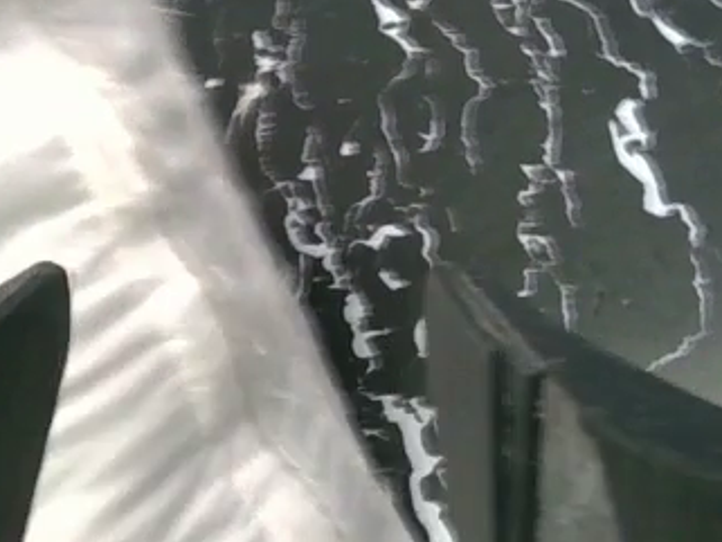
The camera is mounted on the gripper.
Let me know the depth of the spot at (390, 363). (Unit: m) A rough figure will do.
about 0.37 meters
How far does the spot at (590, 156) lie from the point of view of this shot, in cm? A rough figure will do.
about 36 centimeters
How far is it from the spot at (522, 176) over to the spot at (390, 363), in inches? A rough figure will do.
about 4 inches
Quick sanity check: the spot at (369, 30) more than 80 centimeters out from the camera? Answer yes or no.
no
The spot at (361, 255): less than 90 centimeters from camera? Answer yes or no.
yes
